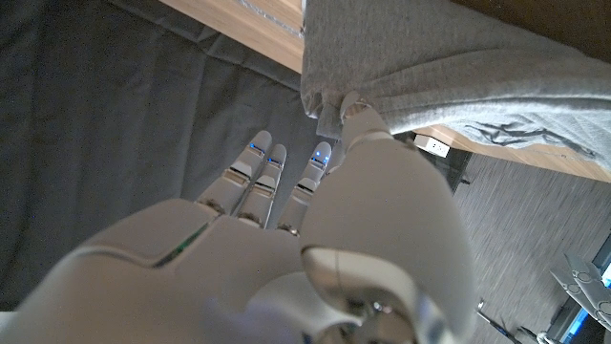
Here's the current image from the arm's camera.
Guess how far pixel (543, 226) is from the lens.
1431 mm
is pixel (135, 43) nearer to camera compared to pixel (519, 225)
Yes
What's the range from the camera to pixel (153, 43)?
538 mm
